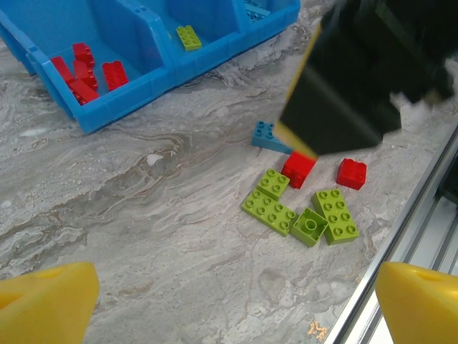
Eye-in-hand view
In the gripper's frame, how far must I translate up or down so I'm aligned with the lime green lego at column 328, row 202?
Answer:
down 4.2 inches
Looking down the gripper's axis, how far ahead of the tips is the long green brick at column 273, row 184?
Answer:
about 9.6 inches
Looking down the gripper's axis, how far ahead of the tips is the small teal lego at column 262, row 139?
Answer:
about 12.0 inches
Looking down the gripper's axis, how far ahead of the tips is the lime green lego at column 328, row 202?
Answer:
about 8.8 inches
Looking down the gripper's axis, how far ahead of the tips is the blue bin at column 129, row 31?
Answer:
about 16.0 inches
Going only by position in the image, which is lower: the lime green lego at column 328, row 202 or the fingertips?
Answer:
the fingertips
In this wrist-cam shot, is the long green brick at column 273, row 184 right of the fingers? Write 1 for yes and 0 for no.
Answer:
1
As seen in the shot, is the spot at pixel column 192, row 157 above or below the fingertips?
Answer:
above
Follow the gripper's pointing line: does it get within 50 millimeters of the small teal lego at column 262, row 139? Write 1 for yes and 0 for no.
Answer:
0
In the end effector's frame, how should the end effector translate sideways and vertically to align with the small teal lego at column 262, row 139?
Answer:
right 1.5 inches and down 2.2 inches
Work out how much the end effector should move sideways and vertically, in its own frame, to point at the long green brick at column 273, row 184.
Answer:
right 1.8 inches and down 3.7 inches
